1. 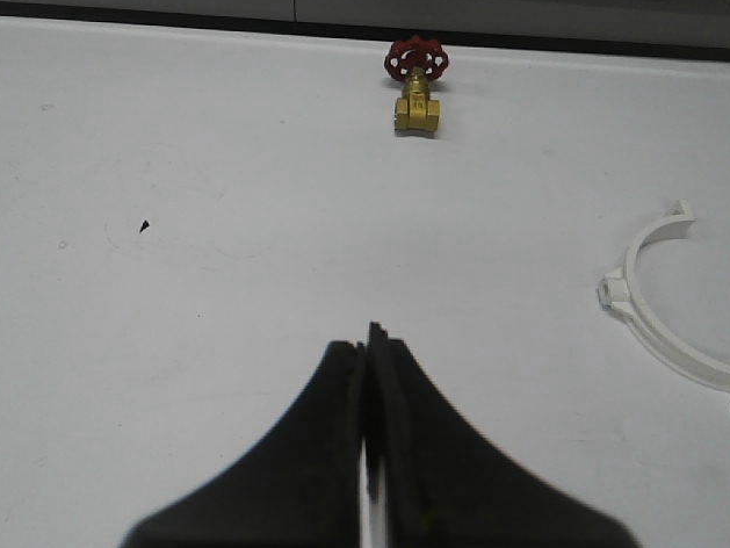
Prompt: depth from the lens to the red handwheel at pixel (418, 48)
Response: approximately 18.0 inches

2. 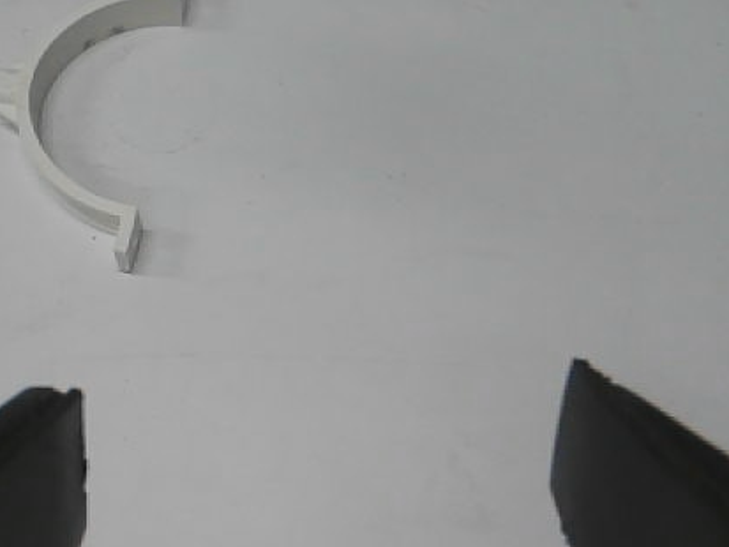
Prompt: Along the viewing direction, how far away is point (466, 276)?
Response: approximately 14.8 inches

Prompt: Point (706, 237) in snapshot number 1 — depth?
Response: approximately 16.2 inches

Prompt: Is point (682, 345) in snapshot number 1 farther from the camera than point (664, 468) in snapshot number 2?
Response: yes

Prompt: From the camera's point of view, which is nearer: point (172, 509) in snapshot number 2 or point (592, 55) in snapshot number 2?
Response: point (172, 509) in snapshot number 2

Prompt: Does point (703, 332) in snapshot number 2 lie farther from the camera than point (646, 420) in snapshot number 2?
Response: yes

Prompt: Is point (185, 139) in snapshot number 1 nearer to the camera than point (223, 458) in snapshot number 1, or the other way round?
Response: point (223, 458) in snapshot number 1

